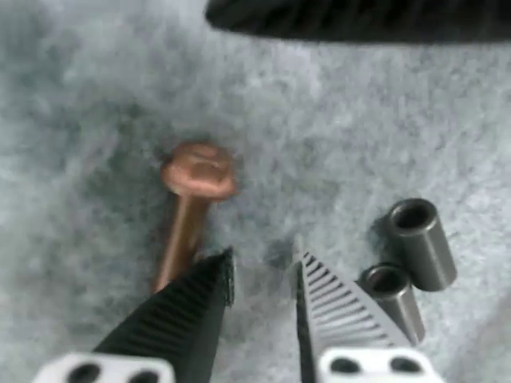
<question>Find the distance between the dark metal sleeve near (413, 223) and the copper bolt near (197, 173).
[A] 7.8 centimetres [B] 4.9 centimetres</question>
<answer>A</answer>
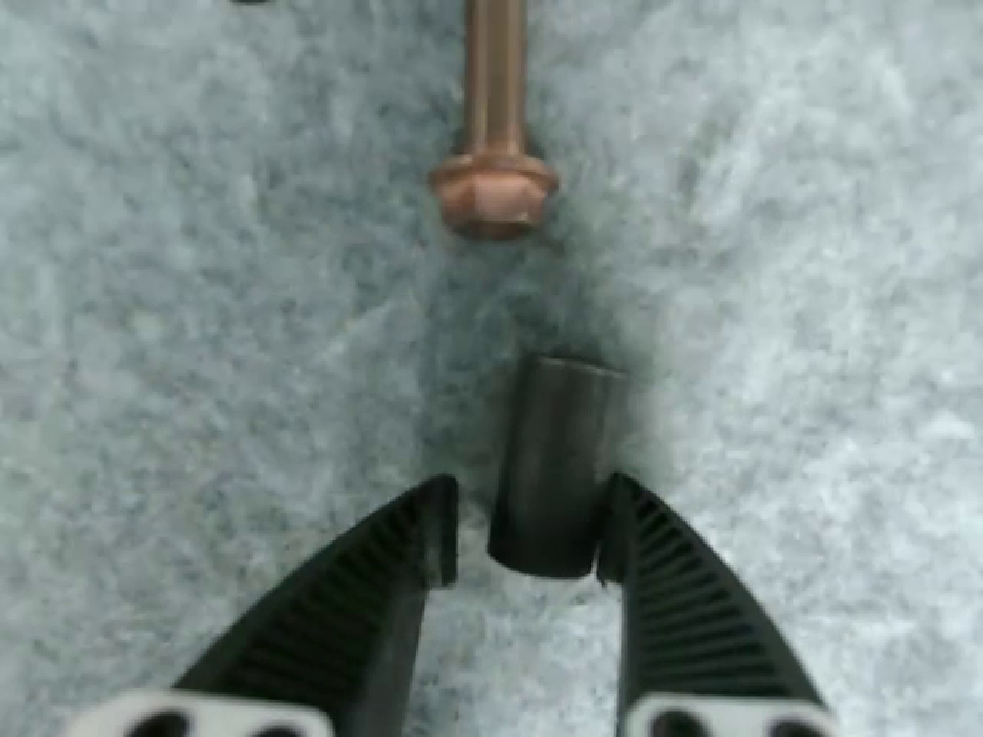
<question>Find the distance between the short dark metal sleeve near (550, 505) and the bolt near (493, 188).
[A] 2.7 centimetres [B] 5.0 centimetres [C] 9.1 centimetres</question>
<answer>B</answer>
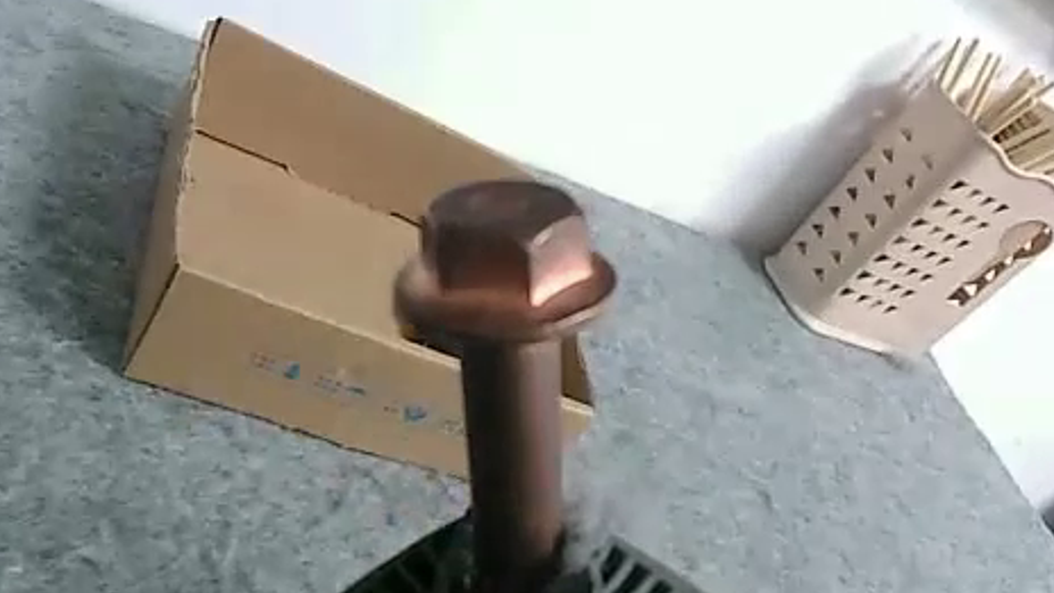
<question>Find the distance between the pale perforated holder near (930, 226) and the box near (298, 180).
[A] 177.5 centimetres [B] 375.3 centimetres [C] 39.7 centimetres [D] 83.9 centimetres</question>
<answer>C</answer>
